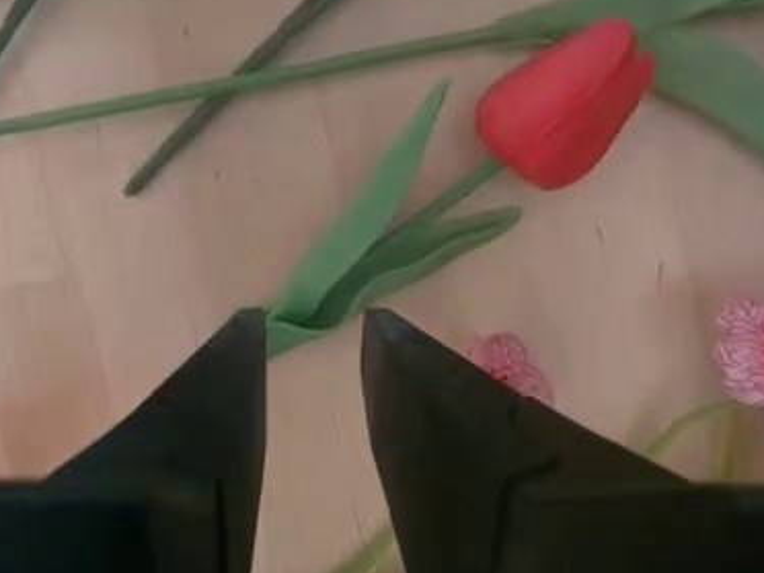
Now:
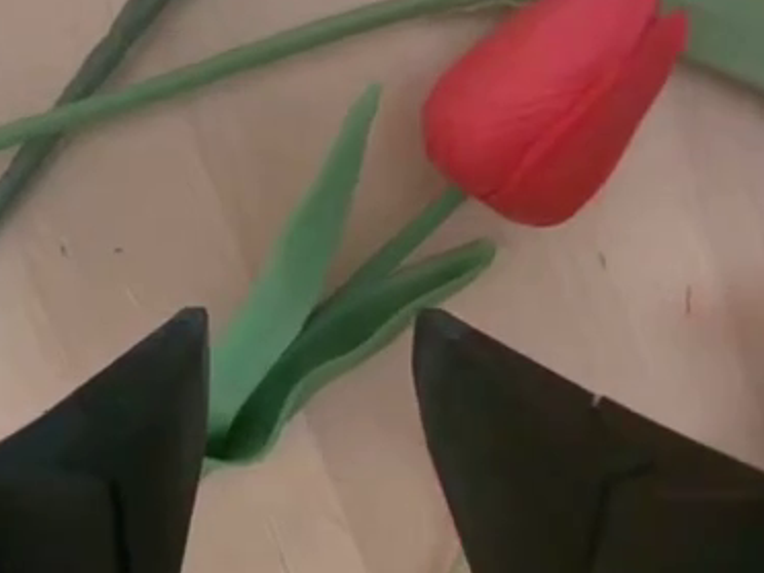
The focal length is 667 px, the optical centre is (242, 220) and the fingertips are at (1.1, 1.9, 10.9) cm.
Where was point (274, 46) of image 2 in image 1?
[384, 53]
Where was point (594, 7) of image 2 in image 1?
[588, 48]
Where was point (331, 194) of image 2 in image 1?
[403, 158]
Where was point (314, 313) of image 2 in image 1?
[376, 244]
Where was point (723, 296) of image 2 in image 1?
[687, 271]
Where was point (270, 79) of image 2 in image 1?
[380, 74]
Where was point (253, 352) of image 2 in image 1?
[331, 262]
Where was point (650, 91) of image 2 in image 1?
[627, 108]
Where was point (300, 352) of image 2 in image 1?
[368, 261]
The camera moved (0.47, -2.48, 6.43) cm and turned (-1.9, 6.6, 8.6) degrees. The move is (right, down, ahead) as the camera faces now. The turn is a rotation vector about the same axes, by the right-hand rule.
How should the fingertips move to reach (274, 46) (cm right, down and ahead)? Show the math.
In image 1: (384, 53)
Lens distortion: small
Corrected for the turn = (384, 53) rotated by (1.9, -6.6, -8.6) degrees = (279, 19)
Parallax in y = 19 − 46 = -27 px
Pixels from centre = 19 − 220 = -201 px
Depth = (focal length × move down − pixels from centre × move ahead) ÷ parallax = (667 × (-2.48) − (-201) × 6.43) ÷ (-27) = (-1654.16 − (-1292.43)) ÷ (-27) = -361.73 ÷ (-27) = 13.4 cm
Right of the camera = (x − centre x) × depth ÷ focal length = (274 − 242) × 13.4 ÷ 667 = 0.6 cm
Down from the camera = (y − centre y) × depth ÷ focal length = (46 − 220) × 13.4 ÷ 667 = -3.5 cm
Offset = (right, down, depth) − fingertips = (0.6, -3.5, 13.4) − (1.1, 1.9, 10.9) = (-0.5, -5.4, 2.5) cm
If I closed now, would that point be between the fingertips? no
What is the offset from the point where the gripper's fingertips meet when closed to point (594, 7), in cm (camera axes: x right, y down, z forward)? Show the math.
In image 1: (588, 48)
Lens distortion: small
Corrected for the turn = (588, 48) rotated by (1.9, -6.6, -8.6) degrees = (469, -9)
Parallax in x = 469 − 594 = -125 px
Pixels from centre = 469 − 242 = 227 px
Depth = (focal length × move right − pixels from centre × move ahead) ÷ parallax = (667 × 0.47 − 227 × 6.43) ÷ (-125) = (313.49 − 1459.61) ÷ (-125) = -1146.12 ÷ (-125) = 9.2 cm
Right of the camera = (x − centre x) × depth ÷ focal length = (594 − 242) × 9.2 ÷ 667 = 4.9 cm
Down from the camera = (y − centre y) × depth ÷ focal length = (7 − 220) × 9.2 ÷ 667 = -2.9 cm
Offset = (right, down, depth) − fingertips = (4.9, -2.9, 9.2) − (1.1, 1.9, 10.9) = (3.8, -4.8, -1.7) cm
If I closed now, would that point be between the fingertips? no
